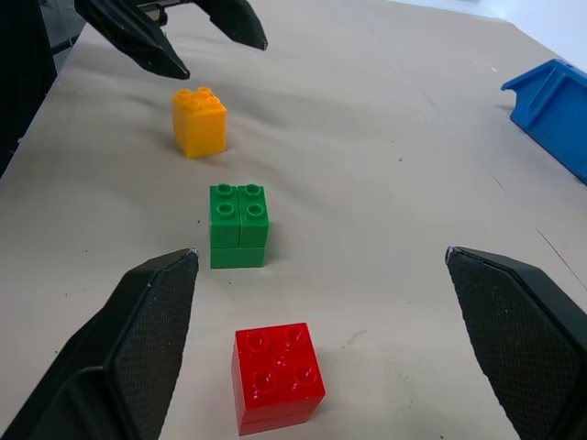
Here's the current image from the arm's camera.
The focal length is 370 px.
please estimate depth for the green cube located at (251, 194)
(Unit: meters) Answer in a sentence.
From the lens, the green cube located at (251, 194) is about 0.200 meters away.
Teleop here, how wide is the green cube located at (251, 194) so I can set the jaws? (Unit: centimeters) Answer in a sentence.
The real width of the green cube located at (251, 194) is roughly 1.5 centimeters.
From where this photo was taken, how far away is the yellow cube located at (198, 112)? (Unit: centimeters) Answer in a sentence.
Along the camera's viewing axis, the yellow cube located at (198, 112) is 24.5 centimeters out.
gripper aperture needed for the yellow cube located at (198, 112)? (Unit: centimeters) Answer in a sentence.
The span of the yellow cube located at (198, 112) from edge to edge is 3.8 centimeters.
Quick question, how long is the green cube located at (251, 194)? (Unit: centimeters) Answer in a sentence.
The longest measurement of the green cube located at (251, 194) is around 3.6 centimeters.
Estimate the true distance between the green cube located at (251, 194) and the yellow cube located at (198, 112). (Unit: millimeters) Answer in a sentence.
The direct distance between the green cube located at (251, 194) and the yellow cube located at (198, 112) works out to 84 millimeters.
